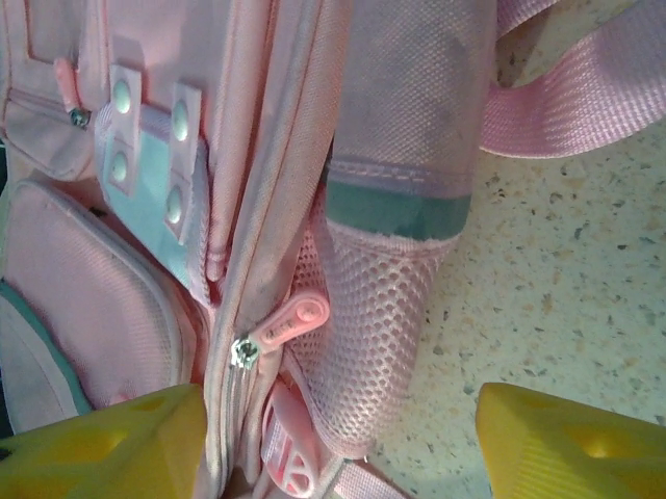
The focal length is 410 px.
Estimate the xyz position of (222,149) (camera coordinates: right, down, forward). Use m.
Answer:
(-0.036, -0.034, 0.132)

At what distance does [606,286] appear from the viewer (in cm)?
11.8

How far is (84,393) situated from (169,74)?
185 mm

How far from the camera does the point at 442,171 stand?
8.9 centimetres

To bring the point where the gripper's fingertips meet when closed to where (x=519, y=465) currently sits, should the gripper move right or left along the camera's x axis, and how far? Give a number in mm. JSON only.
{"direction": "right", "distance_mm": 32}

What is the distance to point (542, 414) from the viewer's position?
0.07m

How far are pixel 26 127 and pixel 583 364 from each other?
32.5 centimetres

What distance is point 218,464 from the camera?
176 millimetres

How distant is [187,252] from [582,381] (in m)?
0.14

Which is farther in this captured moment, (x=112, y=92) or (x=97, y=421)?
(x=112, y=92)

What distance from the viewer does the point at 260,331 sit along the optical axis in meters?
0.14

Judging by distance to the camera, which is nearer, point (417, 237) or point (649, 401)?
point (417, 237)

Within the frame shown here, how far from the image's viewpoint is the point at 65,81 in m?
0.22

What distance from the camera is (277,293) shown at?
0.14 meters

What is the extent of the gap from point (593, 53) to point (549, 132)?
21mm

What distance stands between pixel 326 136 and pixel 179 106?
67 millimetres

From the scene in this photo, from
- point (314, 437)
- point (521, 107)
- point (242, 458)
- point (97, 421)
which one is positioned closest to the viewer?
point (97, 421)

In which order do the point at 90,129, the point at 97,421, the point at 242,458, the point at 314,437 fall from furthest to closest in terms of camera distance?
the point at 90,129
the point at 242,458
the point at 314,437
the point at 97,421

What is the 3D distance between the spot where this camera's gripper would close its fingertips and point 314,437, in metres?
0.06

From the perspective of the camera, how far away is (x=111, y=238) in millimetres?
201

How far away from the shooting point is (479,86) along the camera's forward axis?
8.8 centimetres

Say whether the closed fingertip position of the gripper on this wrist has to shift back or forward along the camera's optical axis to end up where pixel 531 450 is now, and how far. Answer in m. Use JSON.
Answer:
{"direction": "back", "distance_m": 0.025}

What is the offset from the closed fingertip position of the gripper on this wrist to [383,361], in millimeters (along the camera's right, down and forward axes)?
(11, -6, 14)

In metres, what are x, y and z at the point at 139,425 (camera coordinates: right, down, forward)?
(-0.034, 0.030, 0.071)

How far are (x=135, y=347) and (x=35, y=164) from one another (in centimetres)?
15.1

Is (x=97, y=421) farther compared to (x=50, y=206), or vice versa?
(x=50, y=206)

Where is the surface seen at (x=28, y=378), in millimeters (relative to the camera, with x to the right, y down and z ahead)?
(-212, 87, 279)
